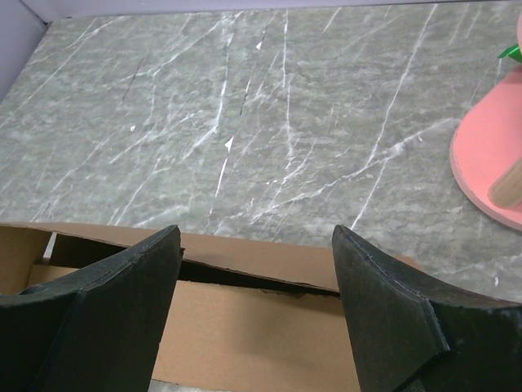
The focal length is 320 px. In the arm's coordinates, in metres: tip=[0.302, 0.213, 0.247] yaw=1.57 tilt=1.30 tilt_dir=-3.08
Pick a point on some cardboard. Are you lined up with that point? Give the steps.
Cardboard: pixel (243, 332)
Spot straight below the gripper: (311, 295)
Error right in the picture ≈ -0.023 m
Error up in the picture ≈ -0.042 m
Picture right, in the arm's axes = (cos(yaw), sin(yaw)) = (cos(1.57), sin(1.57)) = (0.001, 1.000)
Picture up, in the arm's axes = (-sin(yaw), cos(yaw)) = (-1.000, 0.001)
Move = error right · picture right + error up · picture up = -0.023 · (0.001, 1.000) + (-0.042) · (-1.000, 0.001) = (0.042, -0.023) m
Goal = tip + move = (0.302, 0.213) + (0.042, -0.023) = (0.344, 0.190) m
Distance to move = √(0.042² + (-0.023)²) = 0.048 m
Lined up (within 0.02 m)? 0.048 ≥ 0.02, so no
